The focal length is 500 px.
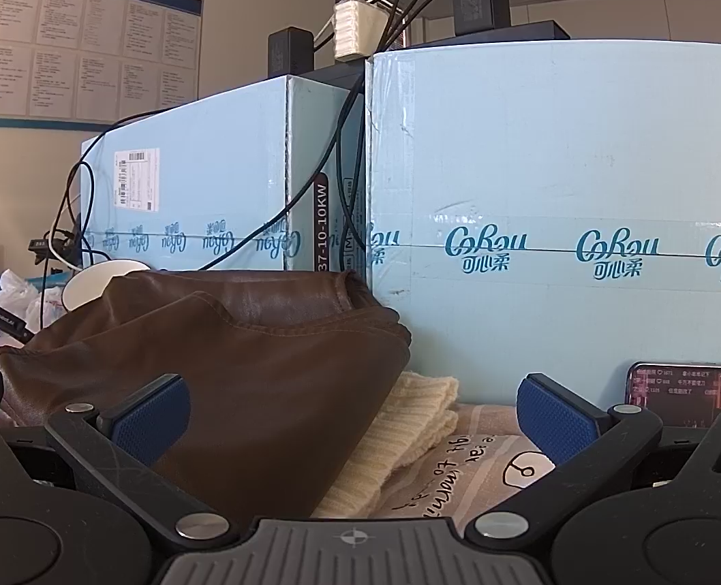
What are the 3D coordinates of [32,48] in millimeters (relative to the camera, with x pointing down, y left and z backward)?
(-1277, 1757, -2030)

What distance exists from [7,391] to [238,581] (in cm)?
23.3

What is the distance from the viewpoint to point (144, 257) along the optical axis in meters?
0.589

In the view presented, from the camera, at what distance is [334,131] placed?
430 mm

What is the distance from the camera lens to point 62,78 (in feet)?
7.284

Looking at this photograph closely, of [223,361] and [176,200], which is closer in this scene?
[223,361]

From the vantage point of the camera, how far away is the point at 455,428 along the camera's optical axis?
318 millimetres

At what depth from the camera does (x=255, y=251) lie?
0.441m

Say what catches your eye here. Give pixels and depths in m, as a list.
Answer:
- phone (697, 391): 0.263 m
- printed cloth (477, 477): 0.259 m

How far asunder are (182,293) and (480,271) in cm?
22.9

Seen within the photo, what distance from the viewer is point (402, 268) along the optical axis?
0.353 metres

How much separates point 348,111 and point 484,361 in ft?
0.800

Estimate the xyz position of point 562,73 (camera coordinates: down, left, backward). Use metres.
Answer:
(-0.141, -0.134, -0.288)

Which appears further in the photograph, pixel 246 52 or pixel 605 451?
pixel 246 52

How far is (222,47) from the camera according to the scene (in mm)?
3026

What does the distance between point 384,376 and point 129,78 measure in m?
2.962

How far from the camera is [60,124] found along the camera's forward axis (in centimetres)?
227.0

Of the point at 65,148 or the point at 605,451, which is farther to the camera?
the point at 65,148
